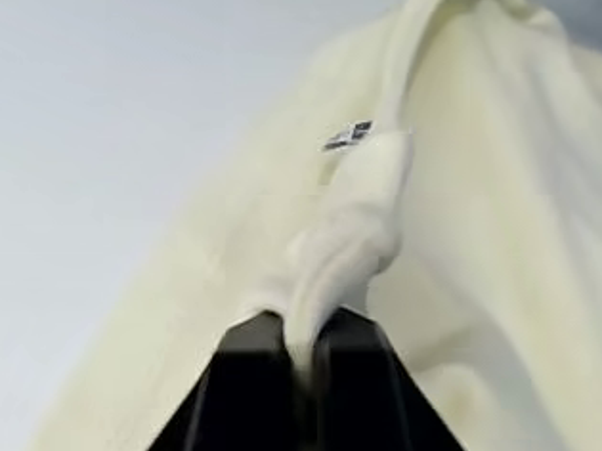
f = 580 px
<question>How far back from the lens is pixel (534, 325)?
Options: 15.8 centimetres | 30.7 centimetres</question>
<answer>15.8 centimetres</answer>
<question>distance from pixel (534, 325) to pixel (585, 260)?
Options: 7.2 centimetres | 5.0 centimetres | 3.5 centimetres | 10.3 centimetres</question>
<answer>3.5 centimetres</answer>
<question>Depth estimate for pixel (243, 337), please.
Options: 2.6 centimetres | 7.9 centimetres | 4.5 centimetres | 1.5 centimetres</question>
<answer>7.9 centimetres</answer>
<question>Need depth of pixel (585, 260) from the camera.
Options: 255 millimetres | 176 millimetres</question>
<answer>176 millimetres</answer>
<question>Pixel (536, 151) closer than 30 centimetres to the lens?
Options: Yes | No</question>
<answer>Yes</answer>
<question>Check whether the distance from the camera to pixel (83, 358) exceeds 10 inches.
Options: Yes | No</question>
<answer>No</answer>
